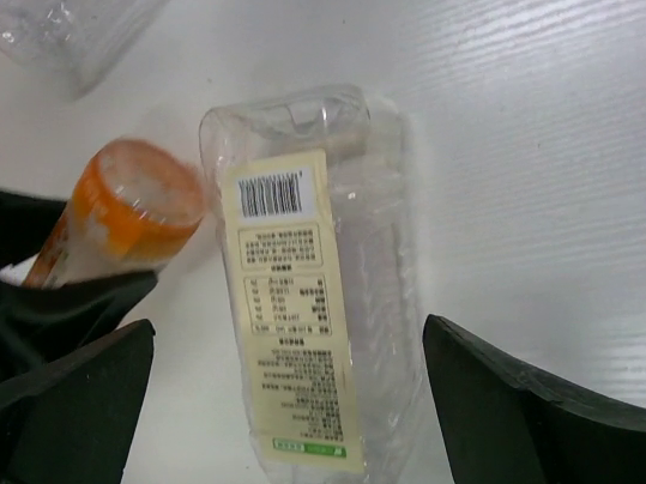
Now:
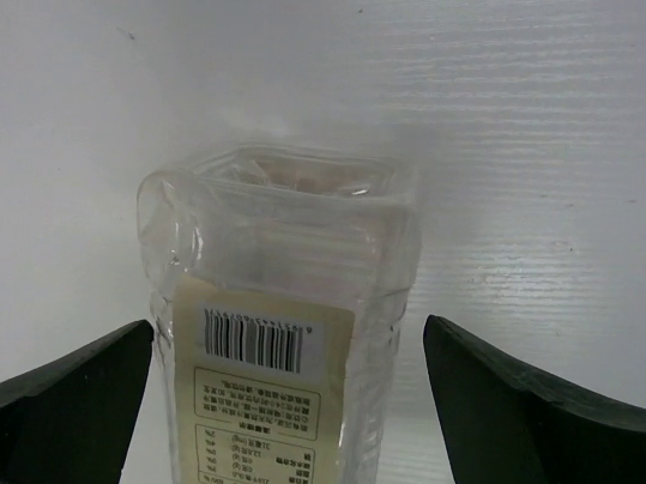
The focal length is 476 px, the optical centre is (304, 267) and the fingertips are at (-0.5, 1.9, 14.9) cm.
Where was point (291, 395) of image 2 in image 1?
[300, 230]
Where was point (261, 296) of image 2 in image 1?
[270, 161]
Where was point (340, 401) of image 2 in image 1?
[331, 223]
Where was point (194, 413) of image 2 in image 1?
[242, 269]
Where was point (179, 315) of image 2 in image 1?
[225, 193]
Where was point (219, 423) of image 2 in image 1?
[259, 271]
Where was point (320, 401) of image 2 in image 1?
[319, 229]
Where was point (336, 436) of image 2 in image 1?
[335, 256]
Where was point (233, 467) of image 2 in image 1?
[273, 311]
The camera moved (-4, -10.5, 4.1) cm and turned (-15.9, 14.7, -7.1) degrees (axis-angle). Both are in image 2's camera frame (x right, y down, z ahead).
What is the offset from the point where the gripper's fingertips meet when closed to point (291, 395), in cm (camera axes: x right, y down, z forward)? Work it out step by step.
Match in image 1: (300, 230)
Lens distortion: small
Corrected for the turn = (300, 230) rotated by (15.9, -14.7, 7.1) degrees = (184, 78)
Shift in y = 78 - 395 = -317 px
Pixels from centre = 78 - 267 = -189 px
Depth = (focal length × move down - pixels from centre × move ahead) / shift = (476 × (-10.5) - (-189) × 4.1) / (-317) = (-4998 - (-774.9)) / (-317) = -4223.1 / (-317) = 13.3 cm
Right of the camera = (x - centre x) × depth / focal length = (291 - 304) × 13.3 / 476 = -0.4 cm
Down from the camera = (y - centre y) × depth / focal length = (395 - 267) × 13.3 / 476 = 3.6 cm
Offset = (right, down, depth) - fingertips = (-0.4, 3.6, 13.3) - (-0.5, 1.9, 14.9) = (0.1, 1.7, -1.6) cm
If I closed now, would that point be between the fingertips? yes
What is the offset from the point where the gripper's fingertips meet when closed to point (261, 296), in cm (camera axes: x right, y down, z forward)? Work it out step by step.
Match in image 1: (270, 161)
Lens distortion: small
Corrected for the turn = (270, 161) rotated by (15.9, -14.7, 7.1) degrees = (155, -14)
Shift in y = -14 - 296 = -310 px
Pixels from centre = -14 - 267 = -281 px
Depth = (focal length × move down - pixels from centre × move ahead) / shift = (476 × (-10.5) - (-281) × 4.1) / (-310) = (-4998 - (-1152.1)) / (-310) = -3845.9 / (-310) = 12.4 cm
Right of the camera = (x - centre x) × depth / focal length = (261 - 304) × 12.4 / 476 = -1.1 cm
Down from the camera = (y - centre y) × depth / focal length = (296 - 267) × 12.4 / 476 = 0.8 cm
Offset = (right, down, depth) - fingertips = (-1.1, 0.8, 12.4) - (-0.5, 1.9, 14.9) = (-0.6, -1.1, -2.5) cm
If I closed now, would that point be between the fingertips? no
